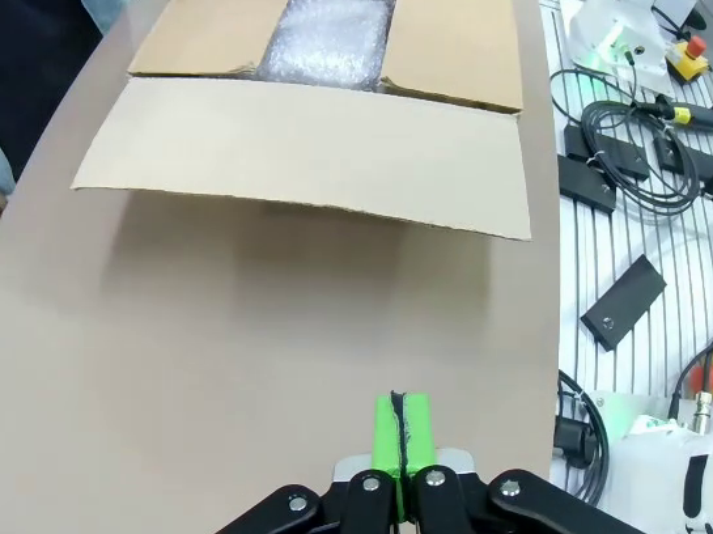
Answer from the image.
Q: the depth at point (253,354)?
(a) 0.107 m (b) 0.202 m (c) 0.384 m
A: c
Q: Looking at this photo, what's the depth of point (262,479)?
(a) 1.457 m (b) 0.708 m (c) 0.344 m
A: c
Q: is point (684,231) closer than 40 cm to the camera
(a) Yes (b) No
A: b
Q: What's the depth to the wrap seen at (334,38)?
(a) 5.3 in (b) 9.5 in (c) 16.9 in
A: c
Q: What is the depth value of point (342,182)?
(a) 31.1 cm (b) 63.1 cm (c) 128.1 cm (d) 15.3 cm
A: a
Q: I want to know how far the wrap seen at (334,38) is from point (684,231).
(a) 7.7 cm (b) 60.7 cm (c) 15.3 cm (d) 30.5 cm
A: b
